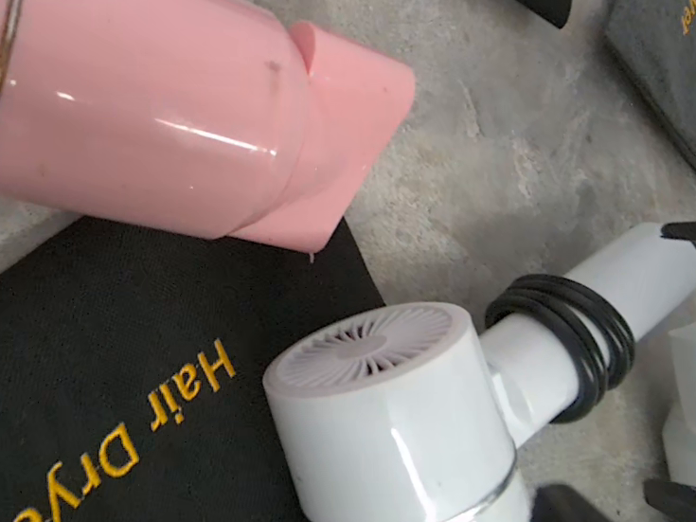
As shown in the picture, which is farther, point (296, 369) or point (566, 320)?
point (566, 320)

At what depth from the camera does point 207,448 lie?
0.21 metres

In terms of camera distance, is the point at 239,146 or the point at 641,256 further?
the point at 641,256

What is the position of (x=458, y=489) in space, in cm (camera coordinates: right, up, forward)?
(2.8, -5.8, 20.1)

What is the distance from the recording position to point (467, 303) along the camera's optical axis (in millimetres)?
285

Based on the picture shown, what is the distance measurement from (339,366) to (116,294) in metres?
0.07

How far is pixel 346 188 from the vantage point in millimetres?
195

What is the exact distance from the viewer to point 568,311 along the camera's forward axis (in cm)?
25.3

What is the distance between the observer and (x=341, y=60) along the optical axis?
177mm

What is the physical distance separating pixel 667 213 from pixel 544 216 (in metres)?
0.10

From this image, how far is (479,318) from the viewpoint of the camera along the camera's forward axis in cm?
28.9

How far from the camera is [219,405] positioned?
21.4 centimetres

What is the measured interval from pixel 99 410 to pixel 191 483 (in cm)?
3.8

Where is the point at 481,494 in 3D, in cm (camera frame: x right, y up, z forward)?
(3.5, -6.0, 20.5)

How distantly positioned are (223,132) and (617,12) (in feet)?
0.88

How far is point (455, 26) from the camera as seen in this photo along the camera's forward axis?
28.7 centimetres

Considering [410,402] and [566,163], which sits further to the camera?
[566,163]

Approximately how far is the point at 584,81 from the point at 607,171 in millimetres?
44

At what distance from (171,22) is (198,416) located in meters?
0.12

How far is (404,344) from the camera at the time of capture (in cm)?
20.7

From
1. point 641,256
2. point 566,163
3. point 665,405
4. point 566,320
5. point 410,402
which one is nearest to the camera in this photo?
point 410,402

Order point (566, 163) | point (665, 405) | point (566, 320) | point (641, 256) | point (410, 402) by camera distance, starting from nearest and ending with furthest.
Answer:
1. point (410, 402)
2. point (566, 320)
3. point (641, 256)
4. point (566, 163)
5. point (665, 405)

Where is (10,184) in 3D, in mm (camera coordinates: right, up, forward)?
(-79, 16, 136)
